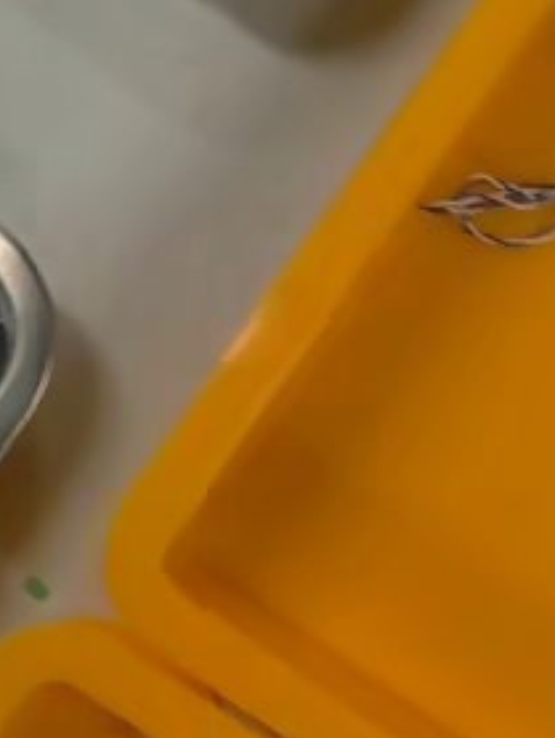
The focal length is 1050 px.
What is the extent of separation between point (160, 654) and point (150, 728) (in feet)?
0.060

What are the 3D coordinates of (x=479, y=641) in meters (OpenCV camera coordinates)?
(0.063, 0.085, 0.319)

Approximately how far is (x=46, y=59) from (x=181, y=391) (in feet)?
0.363

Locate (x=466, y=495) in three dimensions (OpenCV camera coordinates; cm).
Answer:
(5.9, 4.0, 32.4)

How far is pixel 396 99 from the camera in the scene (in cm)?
34.1

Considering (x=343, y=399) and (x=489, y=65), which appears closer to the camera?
(x=489, y=65)

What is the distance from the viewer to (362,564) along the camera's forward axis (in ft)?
1.050

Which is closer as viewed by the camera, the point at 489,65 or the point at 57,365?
the point at 489,65

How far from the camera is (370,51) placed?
0.343 metres

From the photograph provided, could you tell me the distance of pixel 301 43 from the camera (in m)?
0.342

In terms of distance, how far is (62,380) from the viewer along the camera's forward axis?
32.6 centimetres

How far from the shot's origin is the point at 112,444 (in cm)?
32.5

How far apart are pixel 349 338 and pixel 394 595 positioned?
81 millimetres

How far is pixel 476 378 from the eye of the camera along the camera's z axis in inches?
12.94

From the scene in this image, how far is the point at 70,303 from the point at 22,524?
6.9cm

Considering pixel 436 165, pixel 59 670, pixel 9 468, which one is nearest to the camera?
pixel 59 670

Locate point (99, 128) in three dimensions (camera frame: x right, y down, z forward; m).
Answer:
(-0.055, -0.073, 0.336)

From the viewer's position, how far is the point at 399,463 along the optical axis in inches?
12.78

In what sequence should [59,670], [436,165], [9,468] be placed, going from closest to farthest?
[59,670]
[436,165]
[9,468]

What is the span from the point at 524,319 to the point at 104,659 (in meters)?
0.168

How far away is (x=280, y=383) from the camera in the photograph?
26.3 centimetres

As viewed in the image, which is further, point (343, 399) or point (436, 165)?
point (343, 399)
